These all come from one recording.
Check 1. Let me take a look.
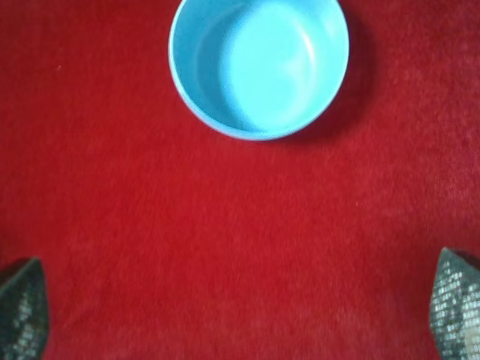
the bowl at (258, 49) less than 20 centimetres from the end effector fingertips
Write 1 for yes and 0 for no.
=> 0
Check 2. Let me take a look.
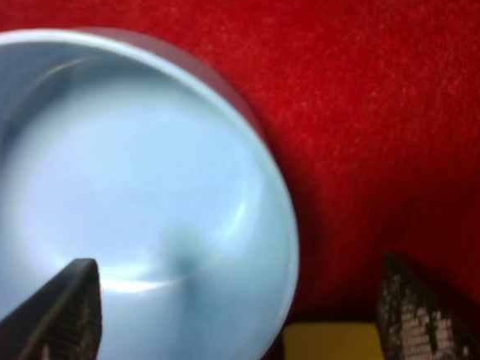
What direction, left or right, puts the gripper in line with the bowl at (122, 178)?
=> left
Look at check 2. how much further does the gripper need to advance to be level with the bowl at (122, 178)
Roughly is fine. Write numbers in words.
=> six centimetres
